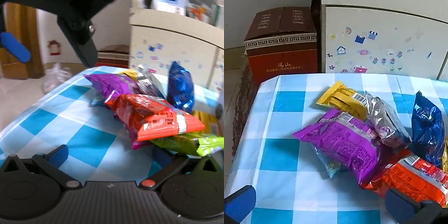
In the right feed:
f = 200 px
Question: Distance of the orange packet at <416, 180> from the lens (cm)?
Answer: ~20.6 centimetres

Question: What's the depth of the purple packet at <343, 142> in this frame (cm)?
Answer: ~24.0 centimetres

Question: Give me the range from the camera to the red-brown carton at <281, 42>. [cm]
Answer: ~52.7 centimetres

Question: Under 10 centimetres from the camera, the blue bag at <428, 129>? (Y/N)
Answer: N

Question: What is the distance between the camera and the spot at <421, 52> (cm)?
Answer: ~37.9 centimetres

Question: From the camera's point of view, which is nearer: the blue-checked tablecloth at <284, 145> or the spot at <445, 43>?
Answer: The blue-checked tablecloth at <284, 145>

